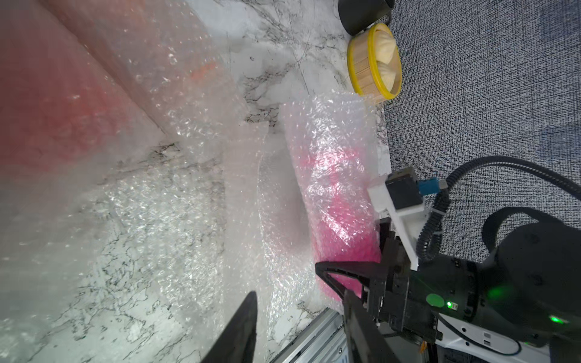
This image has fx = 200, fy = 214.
- right shift needed to reach the bubble wrap at (175,220)? (yes/no)
- No
- What's the remaining forward stroke to the bubble wrap at (175,220), in cm?
- 12.1 cm
